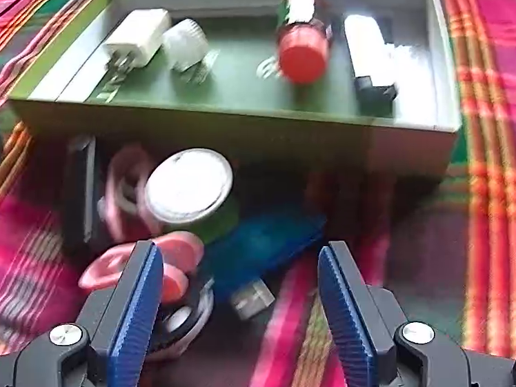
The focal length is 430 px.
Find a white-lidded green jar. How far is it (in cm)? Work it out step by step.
Position in the image: (187, 192)
Edges: (144, 204), (230, 191)
Apparent size = √((230 − 144)² + (204 − 191)²) = 87 px
Actual size ≈ 3.5 cm
Depth = focal length × actual size ÷ apparent size = 430 × 3.5 ÷ 87 = 17.3 cm
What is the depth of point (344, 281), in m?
0.097
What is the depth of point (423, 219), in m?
0.170
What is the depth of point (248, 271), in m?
0.157
